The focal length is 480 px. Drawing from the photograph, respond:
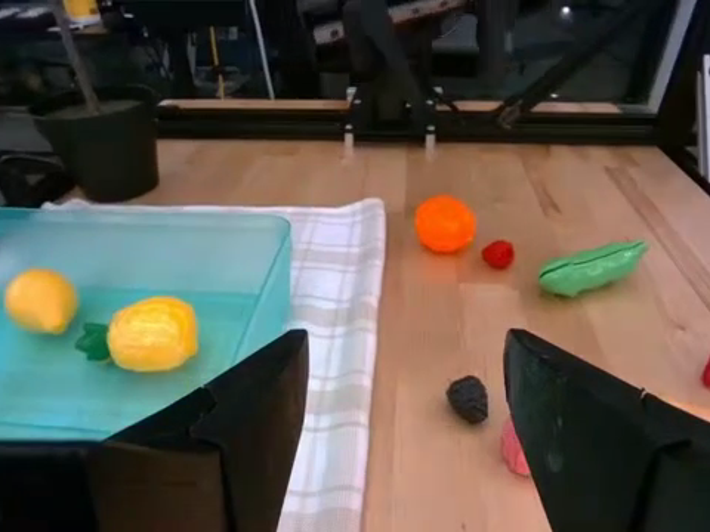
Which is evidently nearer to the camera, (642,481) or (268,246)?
(642,481)

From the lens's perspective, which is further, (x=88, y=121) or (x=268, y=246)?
(x=88, y=121)

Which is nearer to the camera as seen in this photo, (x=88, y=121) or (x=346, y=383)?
(x=346, y=383)

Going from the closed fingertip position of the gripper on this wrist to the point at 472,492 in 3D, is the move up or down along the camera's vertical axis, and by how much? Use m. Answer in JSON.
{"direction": "down", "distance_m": 0.098}

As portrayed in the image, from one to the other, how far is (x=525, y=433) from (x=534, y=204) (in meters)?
0.440

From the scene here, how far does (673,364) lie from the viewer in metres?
0.312

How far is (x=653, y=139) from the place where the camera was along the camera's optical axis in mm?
611

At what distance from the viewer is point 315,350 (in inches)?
12.82

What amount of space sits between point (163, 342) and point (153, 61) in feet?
9.820

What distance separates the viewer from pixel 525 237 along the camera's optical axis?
44.3cm

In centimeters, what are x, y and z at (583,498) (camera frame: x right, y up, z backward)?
(3.6, -3.6, -7.3)

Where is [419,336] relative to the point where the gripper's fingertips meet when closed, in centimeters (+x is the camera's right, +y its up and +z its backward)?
(3.4, -3.0, -23.2)

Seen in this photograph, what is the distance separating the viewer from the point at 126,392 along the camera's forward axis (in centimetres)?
30.2

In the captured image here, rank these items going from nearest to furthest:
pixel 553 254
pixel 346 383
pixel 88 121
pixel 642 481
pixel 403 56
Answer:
pixel 642 481
pixel 346 383
pixel 403 56
pixel 553 254
pixel 88 121

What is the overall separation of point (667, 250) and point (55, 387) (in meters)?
0.496

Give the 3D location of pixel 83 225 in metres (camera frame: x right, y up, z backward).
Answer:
(-0.207, 0.031, -0.368)

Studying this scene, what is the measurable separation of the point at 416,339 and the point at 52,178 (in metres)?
0.450

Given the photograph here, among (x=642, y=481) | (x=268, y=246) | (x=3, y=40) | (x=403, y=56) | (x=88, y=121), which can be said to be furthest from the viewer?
(x=3, y=40)

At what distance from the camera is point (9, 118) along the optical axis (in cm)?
324.6

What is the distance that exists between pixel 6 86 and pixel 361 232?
392.3 centimetres

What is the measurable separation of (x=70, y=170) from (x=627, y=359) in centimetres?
54.4

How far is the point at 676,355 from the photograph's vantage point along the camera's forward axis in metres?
0.319

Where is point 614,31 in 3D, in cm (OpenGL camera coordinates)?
(29.3, 26.4, -53.2)

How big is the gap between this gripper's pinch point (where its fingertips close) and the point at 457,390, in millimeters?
183

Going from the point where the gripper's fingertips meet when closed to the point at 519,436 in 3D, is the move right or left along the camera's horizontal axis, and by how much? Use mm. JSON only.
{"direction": "right", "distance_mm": 21}

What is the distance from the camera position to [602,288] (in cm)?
37.9

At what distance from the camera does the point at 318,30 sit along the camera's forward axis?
13.86 inches
